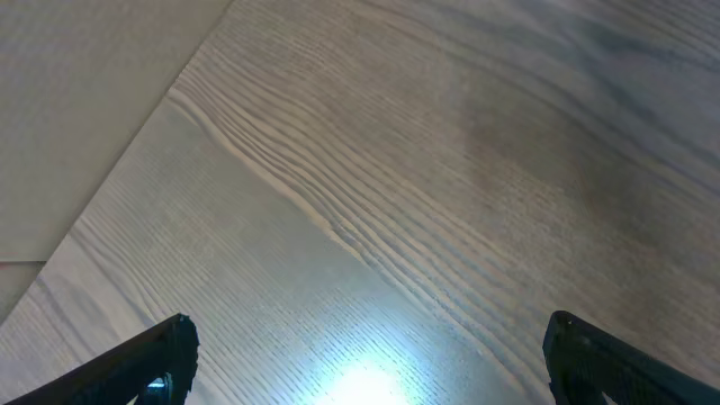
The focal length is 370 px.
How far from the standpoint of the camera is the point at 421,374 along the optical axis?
0.30 metres

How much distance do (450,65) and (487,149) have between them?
0.09 meters

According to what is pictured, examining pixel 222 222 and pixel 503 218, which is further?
pixel 222 222

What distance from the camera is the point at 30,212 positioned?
0.39 metres

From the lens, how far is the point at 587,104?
0.965ft

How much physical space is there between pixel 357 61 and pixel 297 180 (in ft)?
0.43

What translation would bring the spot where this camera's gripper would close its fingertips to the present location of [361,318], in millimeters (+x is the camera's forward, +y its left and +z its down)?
(220, 0, 66)

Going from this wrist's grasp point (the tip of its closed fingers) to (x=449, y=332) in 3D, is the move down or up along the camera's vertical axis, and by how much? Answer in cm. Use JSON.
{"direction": "down", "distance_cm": 7.1}

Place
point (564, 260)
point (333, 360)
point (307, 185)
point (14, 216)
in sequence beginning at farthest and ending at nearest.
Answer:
point (14, 216)
point (307, 185)
point (333, 360)
point (564, 260)

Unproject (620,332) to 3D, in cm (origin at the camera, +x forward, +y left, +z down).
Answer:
(26.5, -18.9, 9.4)

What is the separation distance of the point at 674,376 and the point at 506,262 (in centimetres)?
24.0

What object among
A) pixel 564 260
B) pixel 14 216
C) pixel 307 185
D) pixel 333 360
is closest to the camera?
pixel 564 260

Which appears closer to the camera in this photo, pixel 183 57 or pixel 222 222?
pixel 222 222

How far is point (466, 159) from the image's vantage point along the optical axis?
31.3 centimetres

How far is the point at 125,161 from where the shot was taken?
414 mm

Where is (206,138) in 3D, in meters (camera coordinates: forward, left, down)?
(0.389, 0.167, -0.069)

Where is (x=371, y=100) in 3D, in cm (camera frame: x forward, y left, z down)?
(34.5, -0.9, -9.7)

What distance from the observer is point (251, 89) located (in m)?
0.38

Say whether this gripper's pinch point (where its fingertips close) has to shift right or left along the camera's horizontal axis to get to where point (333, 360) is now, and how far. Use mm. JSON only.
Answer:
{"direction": "left", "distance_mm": 24}

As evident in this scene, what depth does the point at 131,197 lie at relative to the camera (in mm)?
404

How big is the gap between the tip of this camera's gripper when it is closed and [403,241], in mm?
224

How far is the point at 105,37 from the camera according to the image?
1.147 feet

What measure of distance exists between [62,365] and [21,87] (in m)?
0.29

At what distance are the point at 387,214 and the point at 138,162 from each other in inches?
11.50

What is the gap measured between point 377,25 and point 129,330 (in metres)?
0.40

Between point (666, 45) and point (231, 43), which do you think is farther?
point (231, 43)

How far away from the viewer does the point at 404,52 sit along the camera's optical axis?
0.34m
